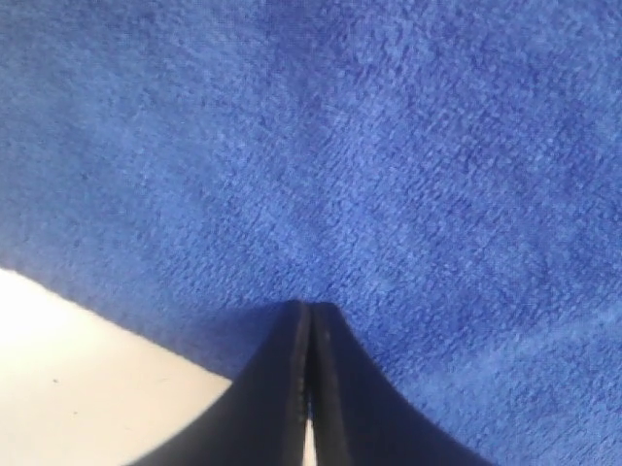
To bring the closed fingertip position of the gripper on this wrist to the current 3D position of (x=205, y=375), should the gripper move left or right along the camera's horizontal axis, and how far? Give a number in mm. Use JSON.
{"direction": "left", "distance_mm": 28}

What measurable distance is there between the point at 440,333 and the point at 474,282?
0.62 inches

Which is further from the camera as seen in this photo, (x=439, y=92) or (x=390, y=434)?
(x=439, y=92)

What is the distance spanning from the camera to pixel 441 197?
0.372 feet

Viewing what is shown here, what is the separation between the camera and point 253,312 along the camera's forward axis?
125 millimetres

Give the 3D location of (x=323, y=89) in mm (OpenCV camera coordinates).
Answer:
(3, -28, 108)

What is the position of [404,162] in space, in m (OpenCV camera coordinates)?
(0.022, -0.012, 0.112)

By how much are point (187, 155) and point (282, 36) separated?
3.6 cm

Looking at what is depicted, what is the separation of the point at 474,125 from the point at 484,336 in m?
0.053

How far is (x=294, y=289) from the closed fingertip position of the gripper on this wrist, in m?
0.013

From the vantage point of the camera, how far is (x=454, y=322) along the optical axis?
0.399 feet

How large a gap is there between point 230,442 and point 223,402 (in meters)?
0.012

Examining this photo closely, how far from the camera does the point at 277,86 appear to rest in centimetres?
10.9

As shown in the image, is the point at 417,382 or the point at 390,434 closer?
the point at 390,434

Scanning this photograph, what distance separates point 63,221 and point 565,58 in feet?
0.405

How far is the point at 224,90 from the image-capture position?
111 mm

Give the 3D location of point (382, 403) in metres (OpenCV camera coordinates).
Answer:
(0.011, 0.030, 0.075)

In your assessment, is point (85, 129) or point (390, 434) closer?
point (390, 434)

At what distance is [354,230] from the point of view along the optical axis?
0.384ft

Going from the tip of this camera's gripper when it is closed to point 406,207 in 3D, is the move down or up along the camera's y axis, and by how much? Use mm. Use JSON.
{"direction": "up", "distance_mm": 33}

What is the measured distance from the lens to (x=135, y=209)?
120 mm

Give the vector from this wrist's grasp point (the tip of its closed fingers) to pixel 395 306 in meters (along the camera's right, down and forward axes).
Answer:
(0.022, -0.008, 0.002)

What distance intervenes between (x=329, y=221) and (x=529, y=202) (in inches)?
1.83

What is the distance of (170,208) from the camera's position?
0.392ft

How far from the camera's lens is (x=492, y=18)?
101 millimetres
